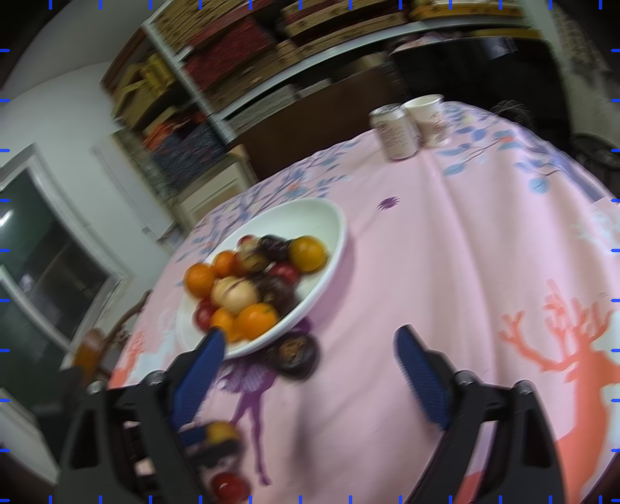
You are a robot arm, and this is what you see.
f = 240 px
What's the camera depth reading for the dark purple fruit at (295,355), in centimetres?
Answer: 18.1 cm
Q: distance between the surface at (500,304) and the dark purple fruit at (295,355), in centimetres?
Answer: 16.2 cm
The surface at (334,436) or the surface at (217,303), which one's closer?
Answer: the surface at (334,436)
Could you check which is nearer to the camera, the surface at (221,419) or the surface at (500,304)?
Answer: the surface at (500,304)
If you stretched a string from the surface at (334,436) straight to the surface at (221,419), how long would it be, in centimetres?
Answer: 12.0 cm
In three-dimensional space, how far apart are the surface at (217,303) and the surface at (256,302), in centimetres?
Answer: 7.6 cm
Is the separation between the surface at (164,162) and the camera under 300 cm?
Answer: yes
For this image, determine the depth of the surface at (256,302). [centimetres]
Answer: 22.8 cm
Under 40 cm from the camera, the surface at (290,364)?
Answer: yes
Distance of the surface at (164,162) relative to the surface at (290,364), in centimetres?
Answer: 168.3 cm
